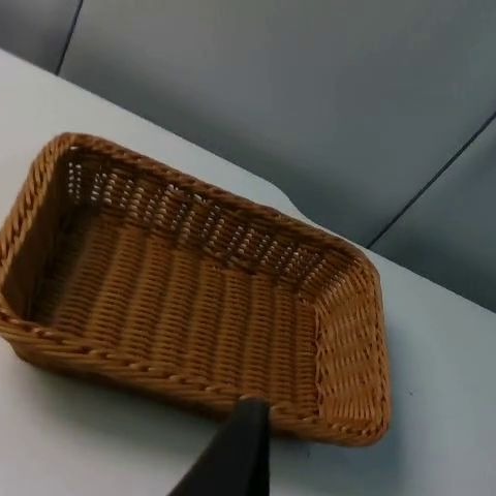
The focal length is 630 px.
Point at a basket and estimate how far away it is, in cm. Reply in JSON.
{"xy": [185, 300], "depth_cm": 52.2}
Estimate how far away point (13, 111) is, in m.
0.56
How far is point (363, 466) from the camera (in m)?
0.52
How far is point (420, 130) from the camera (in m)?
0.67
